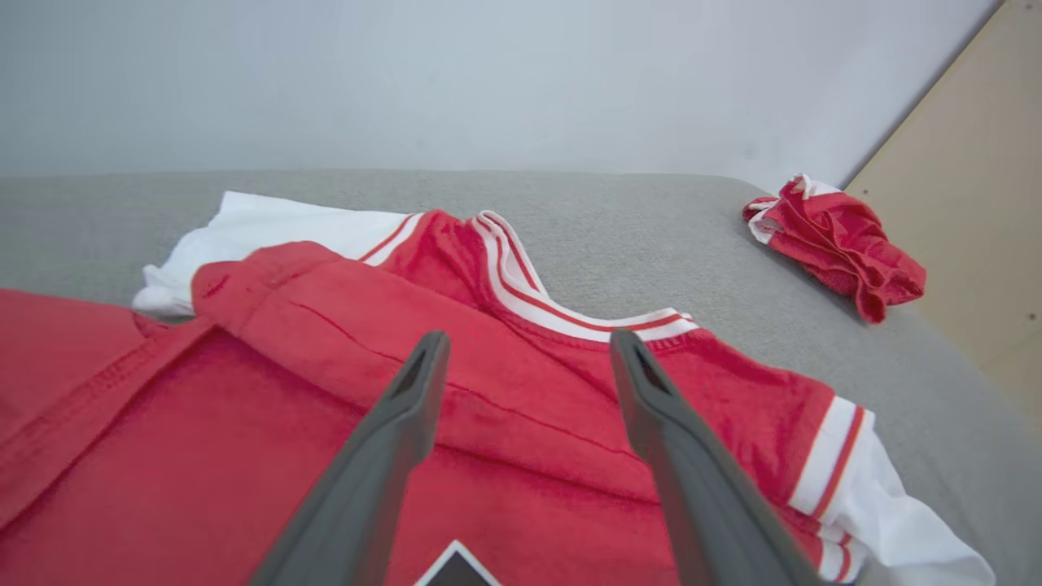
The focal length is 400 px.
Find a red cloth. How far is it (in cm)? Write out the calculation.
Location: (812, 222)
Edge pixels: (778, 197), (915, 299)
Size in pixels = √((915 − 778)² + (299 − 197)²) = 171 px
Physical size ≈ 17.0 cm
Depth = focal length × physical size ÷ size in pixels = 400 × 17.0 ÷ 171 = 39.8 cm
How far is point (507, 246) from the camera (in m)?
0.24
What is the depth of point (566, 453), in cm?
16.1
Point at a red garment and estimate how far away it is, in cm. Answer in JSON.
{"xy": [237, 395], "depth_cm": 16.2}
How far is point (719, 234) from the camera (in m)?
0.39
